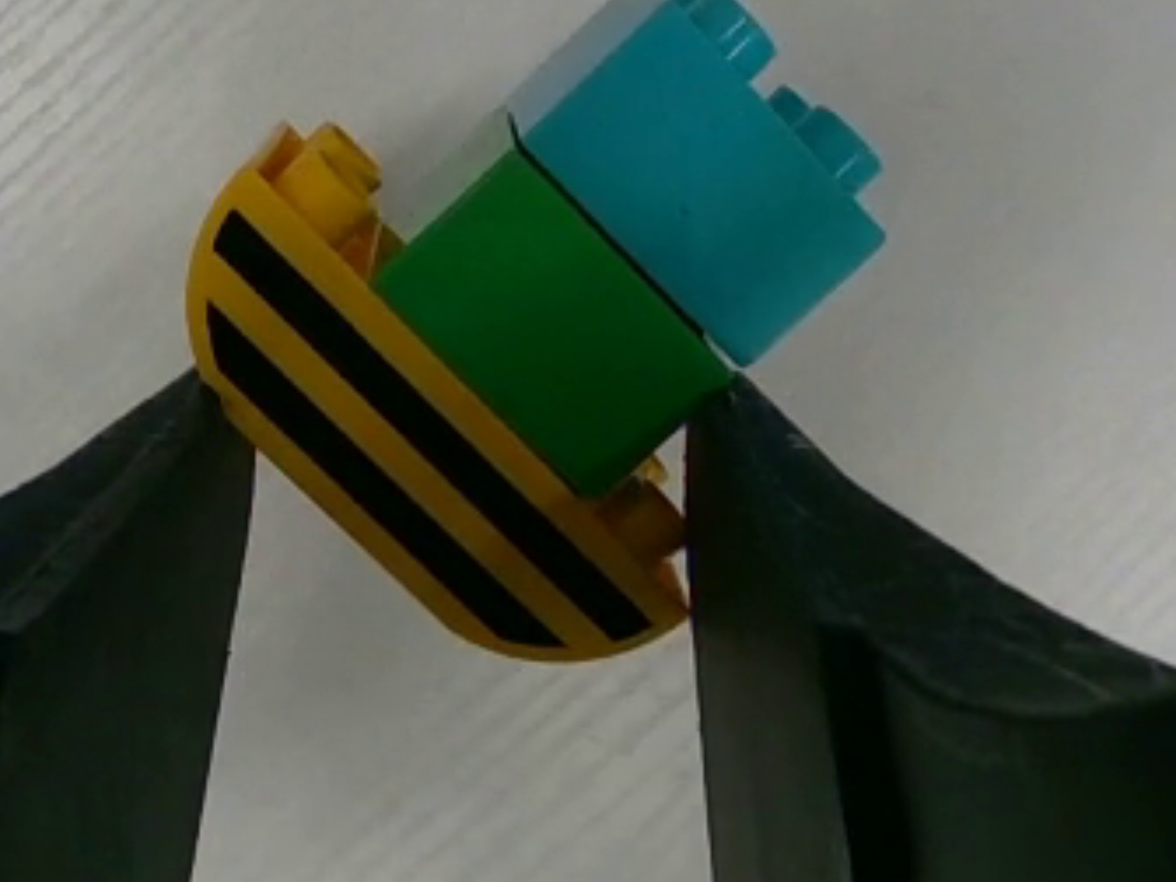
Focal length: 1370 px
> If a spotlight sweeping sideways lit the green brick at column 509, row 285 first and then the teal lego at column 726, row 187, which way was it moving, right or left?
right
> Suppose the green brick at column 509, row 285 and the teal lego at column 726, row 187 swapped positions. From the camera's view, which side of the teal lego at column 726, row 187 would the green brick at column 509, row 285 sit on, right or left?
right
